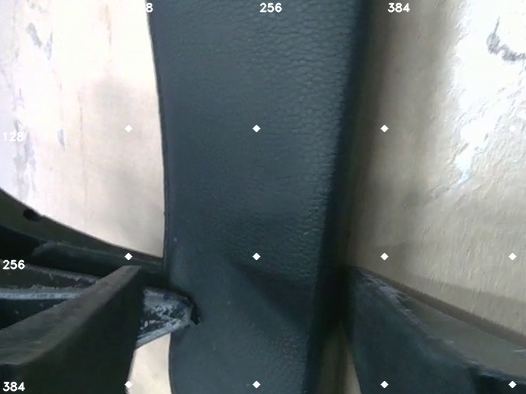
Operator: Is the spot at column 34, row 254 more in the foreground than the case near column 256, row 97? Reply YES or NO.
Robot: NO.
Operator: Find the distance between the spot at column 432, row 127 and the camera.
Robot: Its depth is about 12.2 cm.
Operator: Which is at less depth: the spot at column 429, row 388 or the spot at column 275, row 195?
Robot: The spot at column 429, row 388.
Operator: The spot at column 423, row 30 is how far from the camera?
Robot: The depth is 11.9 cm.
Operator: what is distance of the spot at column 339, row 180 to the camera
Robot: Maybe 12.4 cm.
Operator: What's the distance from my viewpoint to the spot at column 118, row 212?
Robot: I'd say 30.2 cm.
